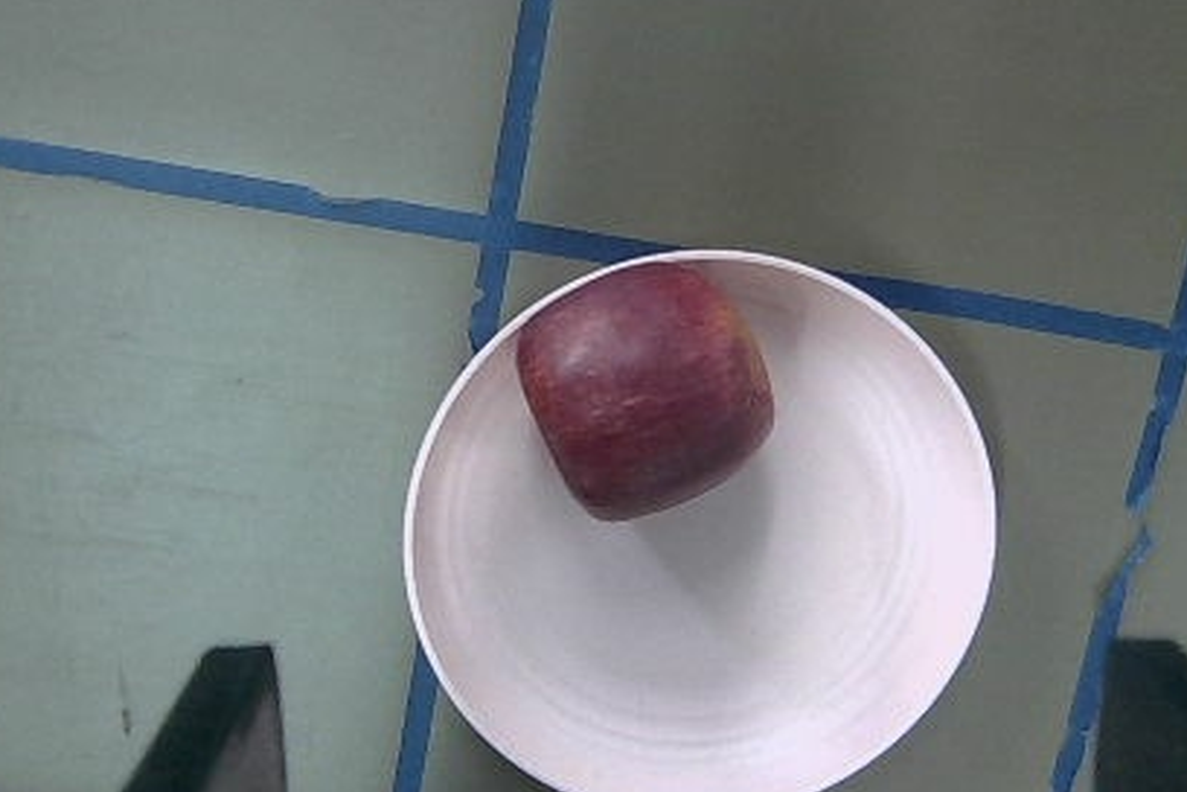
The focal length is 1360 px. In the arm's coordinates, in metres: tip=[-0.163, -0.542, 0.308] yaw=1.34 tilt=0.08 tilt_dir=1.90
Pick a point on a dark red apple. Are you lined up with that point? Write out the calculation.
Dark red apple: pixel (644, 382)
Going straight down, the gripper lands at: (592, 350)
Offset right in the image ≈ 0.014 m
Offset up in the image ≈ -0.009 m
Image right, in the arm's axes = (cos(yaw), sin(yaw)) = (cos(1.34), sin(1.34)) = (0.229, 0.973)
Image up, in the arm's axes = (-sin(yaw), cos(yaw)) = (-0.973, 0.229)
Move = offset right × image right + offset up × image up = 0.014 × (0.229, 0.973) + (-0.009) × (-0.973, 0.229) = (0.012, 0.012) m
Target = tip + move = (-0.163, -0.542) + (0.012, 0.012) = (-0.151, -0.530) m
Distance to move = √(0.012² + 0.012²) = 0.017 m
Lined up (within 0.02 m)? 0.017 < 0.02, so yes
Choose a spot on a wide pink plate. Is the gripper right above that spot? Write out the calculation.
Wide pink plate: pixel (702, 659)
Going straight down, the gripper lands at: (592, 350)
Offset right in the image ≈ 0.041 m
Offset up in the image ≈ -0.124 m
Image right, in the arm's axes = (cos(yaw), sin(yaw)) = (cos(1.34), sin(1.34)) = (0.229, 0.973)
Image up, in the arm's axes = (-sin(yaw), cos(yaw)) = (-0.973, 0.229)
Move = offset right × image right + offset up × image up = 0.041 × (0.229, 0.973) + (-0.124) × (-0.973, 0.229) = (0.130, 0.011) m
Target = tip + move = (-0.163, -0.542) + (0.130, 0.011) = (-0.033, -0.531) m
Distance to move = √(0.130² + 0.011²) = 0.130 m
Lined up (within 0.02 m)? 0.130 ≥ 0.02, so no
